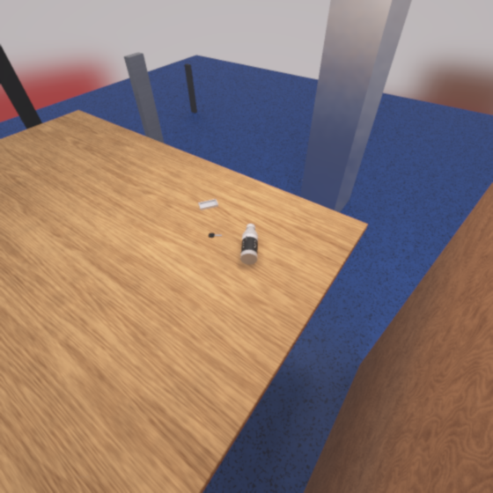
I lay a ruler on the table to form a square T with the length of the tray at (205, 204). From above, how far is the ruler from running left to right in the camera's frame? 71 deg
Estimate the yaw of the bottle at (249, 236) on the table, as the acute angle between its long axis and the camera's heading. 4 deg
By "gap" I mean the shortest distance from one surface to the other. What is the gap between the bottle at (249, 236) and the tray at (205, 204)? 18 centimeters
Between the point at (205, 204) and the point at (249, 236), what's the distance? 28 centimeters
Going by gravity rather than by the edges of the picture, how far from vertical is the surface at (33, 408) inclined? 90 deg
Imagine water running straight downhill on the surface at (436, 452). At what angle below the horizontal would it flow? 90 deg
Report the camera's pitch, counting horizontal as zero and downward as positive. 47 deg
